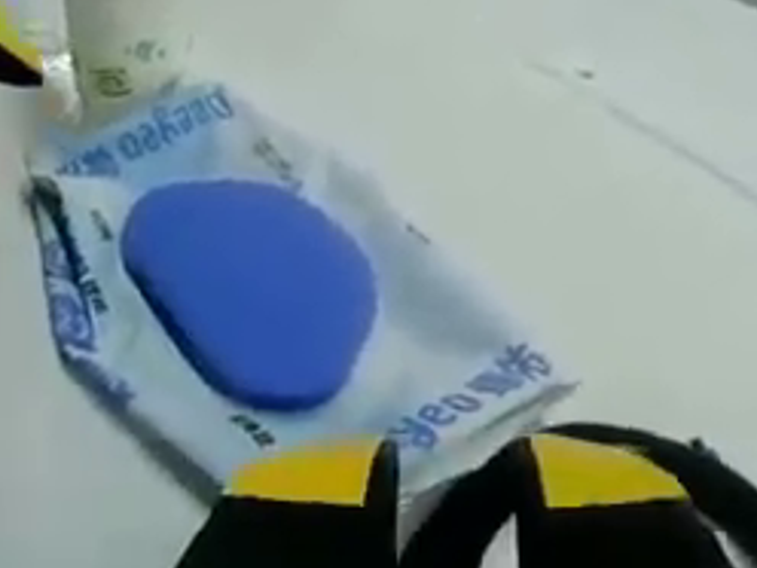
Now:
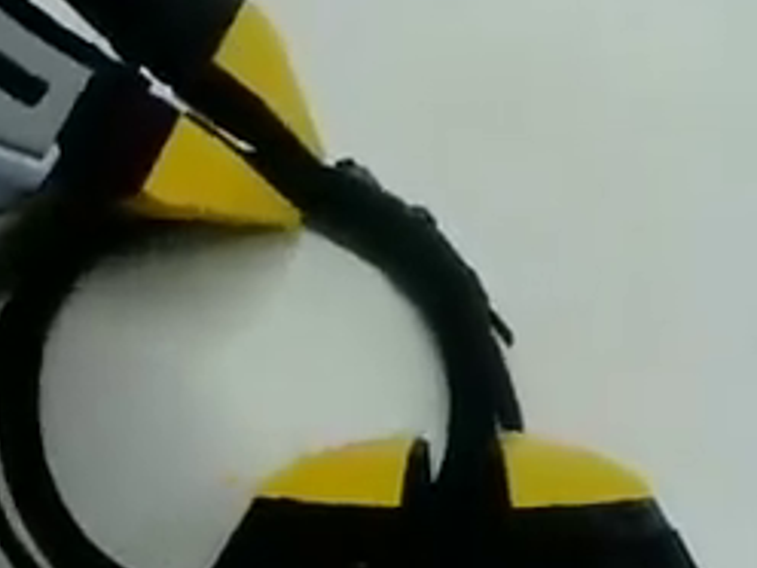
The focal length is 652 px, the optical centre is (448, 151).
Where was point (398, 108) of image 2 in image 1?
[713, 391]
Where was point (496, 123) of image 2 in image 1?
out of view
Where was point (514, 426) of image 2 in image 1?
out of view
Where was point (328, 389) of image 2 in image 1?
out of view
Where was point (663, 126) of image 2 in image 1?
out of view
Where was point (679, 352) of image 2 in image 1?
out of view
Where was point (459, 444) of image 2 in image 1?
out of view
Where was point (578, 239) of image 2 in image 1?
out of view
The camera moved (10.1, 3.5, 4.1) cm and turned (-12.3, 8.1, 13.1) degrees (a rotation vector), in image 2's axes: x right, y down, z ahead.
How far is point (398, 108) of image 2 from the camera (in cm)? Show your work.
Same point in image 1: (713, 391)
Lens distortion: too large to triangulate
Depth by eye ≈ 21.6 cm
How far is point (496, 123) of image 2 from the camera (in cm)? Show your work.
Same point in image 1: out of view, so can't triangulate
Depth by eye ≈ 21.5 cm
